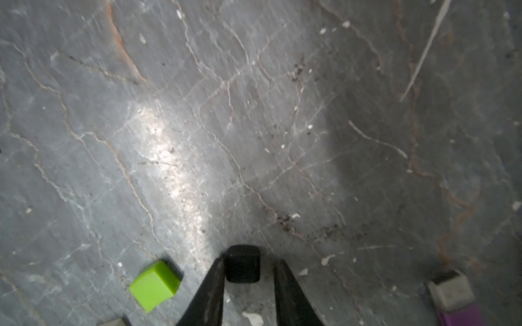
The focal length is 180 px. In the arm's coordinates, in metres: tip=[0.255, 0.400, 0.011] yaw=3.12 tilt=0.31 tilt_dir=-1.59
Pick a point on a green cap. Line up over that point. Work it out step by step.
Green cap: at (155, 287)
Going straight down, the gripper lands at: (253, 267)
Offset right in the image ≈ -0.049 m
Offset up in the image ≈ -0.006 m
Image right, in the arm's axes = (cos(yaw), sin(yaw)) = (cos(3.12), sin(3.12)) = (-1.000, 0.022)
Image up, in the arm's axes = (-sin(yaw), cos(yaw)) = (-0.022, -1.000)
Move = offset right × image right + offset up × image up = -0.049 × (-1.000, 0.022) + (-0.006) × (-0.022, -1.000) = (0.049, 0.005) m
New position = tip + move = (0.255, 0.400) + (0.049, 0.005) = (0.304, 0.405) m
Length of the move = √(0.049² + 0.005²) = 0.049 m
Already lined up (within 0.02 m)? 0.049 ≥ 0.02, so no
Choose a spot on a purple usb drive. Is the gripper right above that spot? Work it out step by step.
Purple usb drive: at (450, 289)
Going straight down, the gripper lands at: (253, 267)
Offset right in the image ≈ 0.098 m
Offset up in the image ≈ -0.006 m
Image right, in the arm's axes = (cos(yaw), sin(yaw)) = (cos(3.12), sin(3.12)) = (-1.000, 0.022)
Image up, in the arm's axes = (-sin(yaw), cos(yaw)) = (-0.022, -1.000)
Move = offset right × image right + offset up × image up = 0.098 × (-1.000, 0.022) + (-0.006) × (-0.022, -1.000) = (-0.098, 0.008) m
New position = tip + move = (0.255, 0.400) + (-0.098, 0.008) = (0.157, 0.408) m
Length of the move = √((-0.098)² + 0.008²) = 0.098 m
Lined up (within 0.02 m)? 0.098 ≥ 0.02, so no
